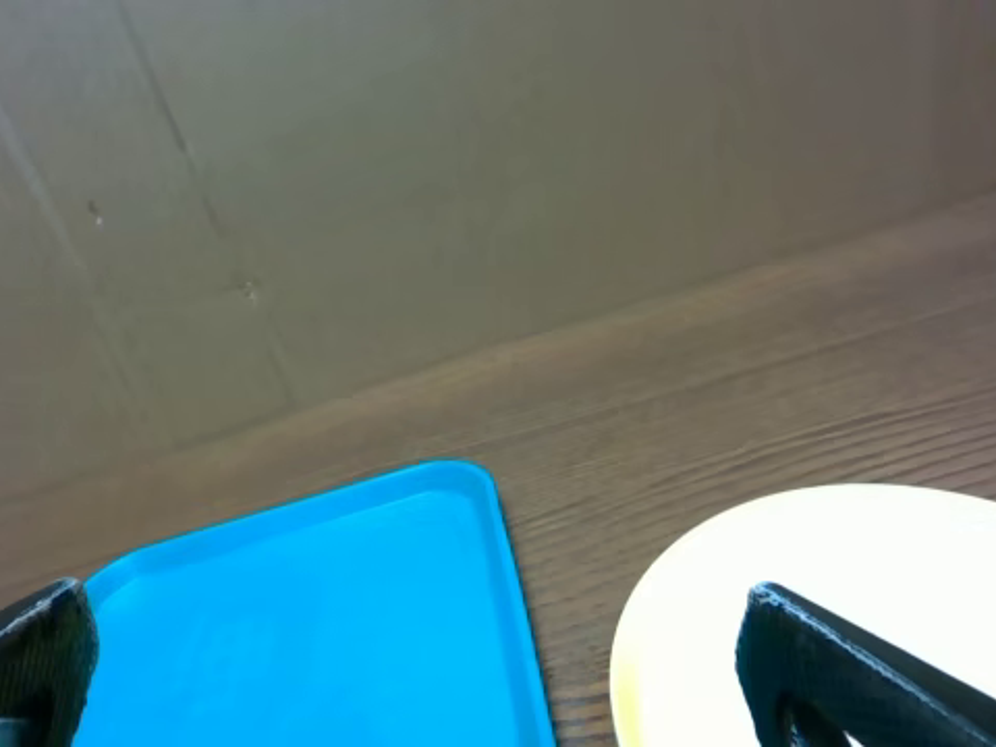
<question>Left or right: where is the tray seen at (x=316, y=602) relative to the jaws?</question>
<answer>That's left.</answer>
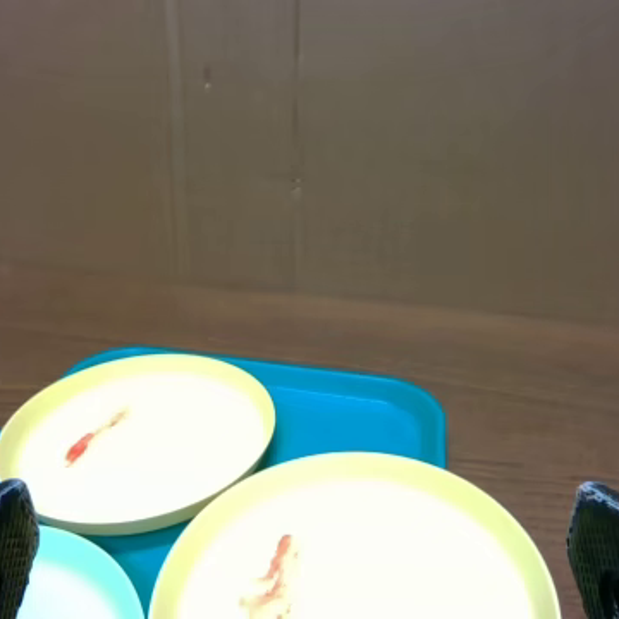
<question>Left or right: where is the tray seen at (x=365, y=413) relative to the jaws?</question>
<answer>That's right.</answer>
